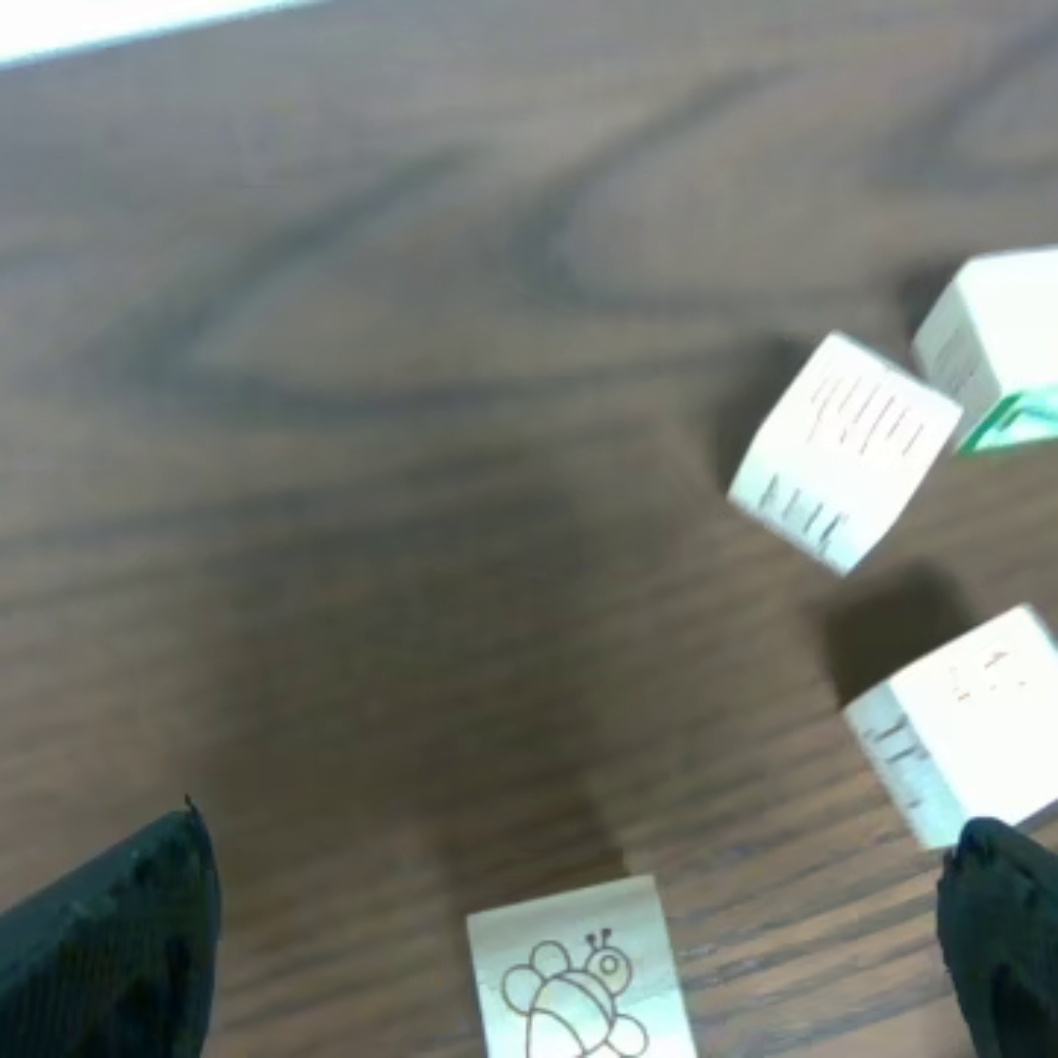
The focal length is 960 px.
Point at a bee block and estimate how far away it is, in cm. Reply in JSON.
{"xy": [571, 956], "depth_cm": 14.6}
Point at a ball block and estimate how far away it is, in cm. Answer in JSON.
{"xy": [1030, 351], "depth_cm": 19.4}
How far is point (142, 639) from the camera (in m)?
0.191
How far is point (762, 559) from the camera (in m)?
0.205
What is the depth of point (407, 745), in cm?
18.6
